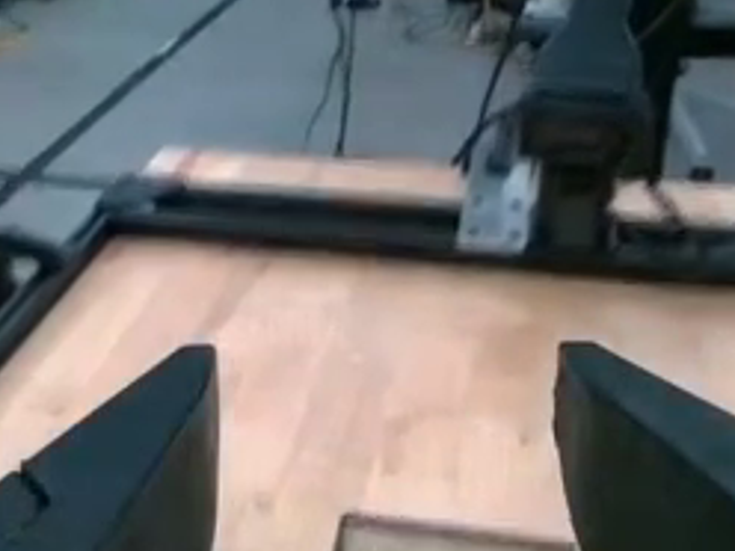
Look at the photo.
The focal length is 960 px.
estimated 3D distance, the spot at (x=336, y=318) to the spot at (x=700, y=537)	0.600 meters
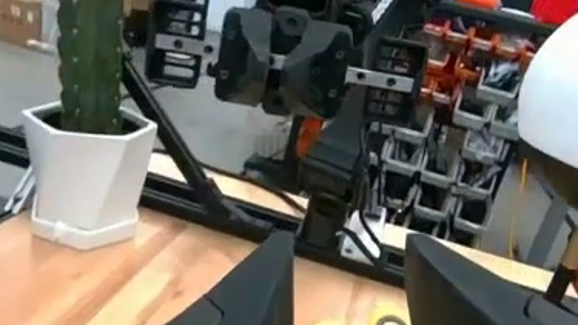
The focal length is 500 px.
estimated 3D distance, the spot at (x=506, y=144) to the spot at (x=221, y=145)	1.837 meters
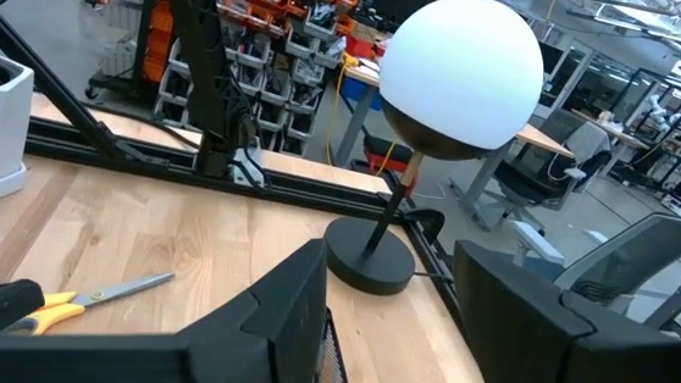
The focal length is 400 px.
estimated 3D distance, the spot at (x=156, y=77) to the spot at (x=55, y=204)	2.213 meters
